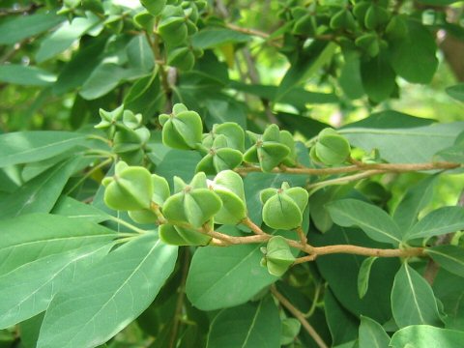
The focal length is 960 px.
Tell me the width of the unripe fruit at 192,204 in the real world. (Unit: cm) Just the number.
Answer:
1.2
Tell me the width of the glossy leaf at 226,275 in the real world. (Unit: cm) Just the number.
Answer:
2.2
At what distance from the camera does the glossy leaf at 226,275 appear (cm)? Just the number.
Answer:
24.8
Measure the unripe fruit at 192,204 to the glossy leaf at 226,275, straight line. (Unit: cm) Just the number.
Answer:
5.0
